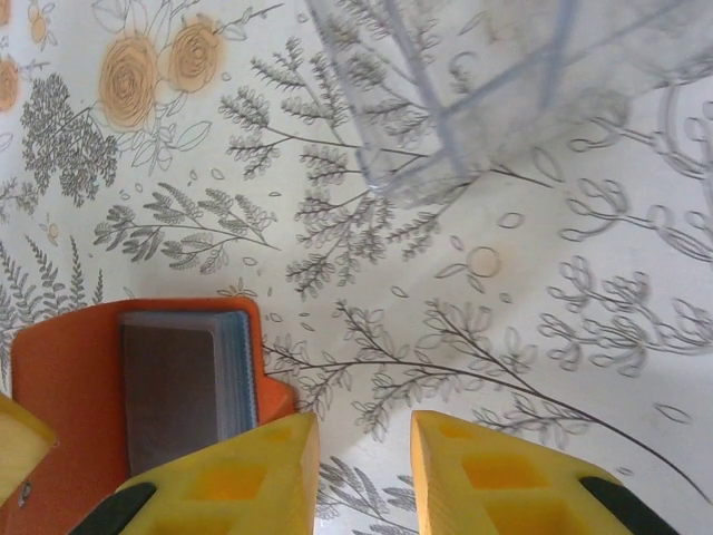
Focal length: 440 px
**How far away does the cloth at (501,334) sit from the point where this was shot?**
124mm

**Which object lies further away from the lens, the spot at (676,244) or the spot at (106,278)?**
the spot at (106,278)

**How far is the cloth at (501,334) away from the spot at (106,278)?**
182mm

